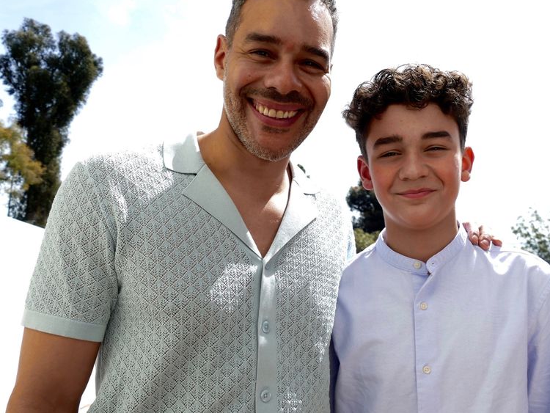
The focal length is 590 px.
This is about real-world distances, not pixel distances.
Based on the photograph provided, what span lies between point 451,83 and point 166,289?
131 cm

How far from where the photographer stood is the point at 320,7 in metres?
2.03

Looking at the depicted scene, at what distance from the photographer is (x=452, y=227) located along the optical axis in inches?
86.9

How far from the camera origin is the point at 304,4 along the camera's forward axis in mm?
1995

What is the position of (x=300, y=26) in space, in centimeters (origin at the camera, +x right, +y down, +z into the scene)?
(8, -59, 197)

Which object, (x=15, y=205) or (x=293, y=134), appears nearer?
(x=293, y=134)

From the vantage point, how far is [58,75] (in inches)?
1589

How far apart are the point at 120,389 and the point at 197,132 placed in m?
0.94

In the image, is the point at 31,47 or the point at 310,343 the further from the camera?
the point at 31,47

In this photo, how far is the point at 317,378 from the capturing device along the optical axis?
6.26ft

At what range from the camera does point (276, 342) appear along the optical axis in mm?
1781

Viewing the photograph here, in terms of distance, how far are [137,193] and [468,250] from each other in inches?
47.4

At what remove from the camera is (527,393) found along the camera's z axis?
1.94 meters

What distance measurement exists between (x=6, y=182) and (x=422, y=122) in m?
35.7

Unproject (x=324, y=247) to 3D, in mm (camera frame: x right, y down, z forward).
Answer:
(176, 145, 2095)

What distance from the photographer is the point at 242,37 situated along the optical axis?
2.03 m

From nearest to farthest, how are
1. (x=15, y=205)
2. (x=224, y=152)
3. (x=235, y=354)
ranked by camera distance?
(x=235, y=354)
(x=224, y=152)
(x=15, y=205)

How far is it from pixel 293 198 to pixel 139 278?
26.1 inches

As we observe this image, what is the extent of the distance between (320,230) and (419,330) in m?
0.49

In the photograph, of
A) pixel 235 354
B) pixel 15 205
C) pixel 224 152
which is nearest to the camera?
pixel 235 354

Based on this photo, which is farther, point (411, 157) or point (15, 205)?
point (15, 205)

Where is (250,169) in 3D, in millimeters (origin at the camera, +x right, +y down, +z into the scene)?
(-84, -128, 2052)

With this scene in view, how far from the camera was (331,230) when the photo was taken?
2.21 meters
